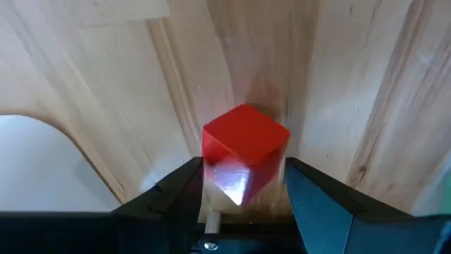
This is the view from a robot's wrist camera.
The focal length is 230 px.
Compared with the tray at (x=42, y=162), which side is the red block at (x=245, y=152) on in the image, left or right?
right
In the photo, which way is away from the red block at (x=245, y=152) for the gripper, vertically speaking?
down
